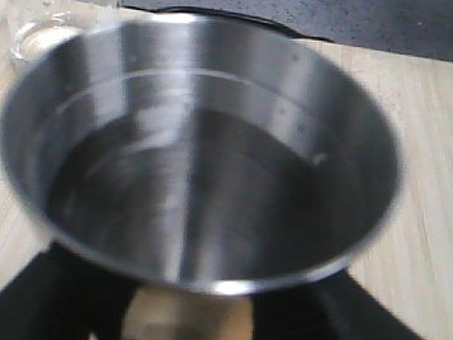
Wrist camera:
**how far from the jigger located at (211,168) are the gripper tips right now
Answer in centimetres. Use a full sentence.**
Distance from the claw tips to the jigger located at (211,168) is estimated at 2.2 cm.

